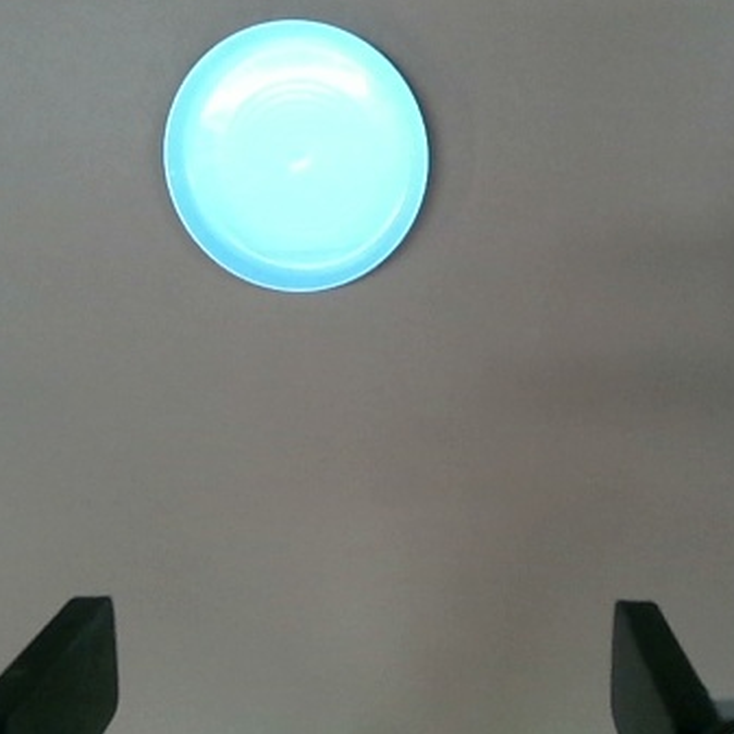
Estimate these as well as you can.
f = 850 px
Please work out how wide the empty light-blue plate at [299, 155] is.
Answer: 18.6 centimeters
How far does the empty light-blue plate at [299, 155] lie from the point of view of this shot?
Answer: 59.3 centimeters
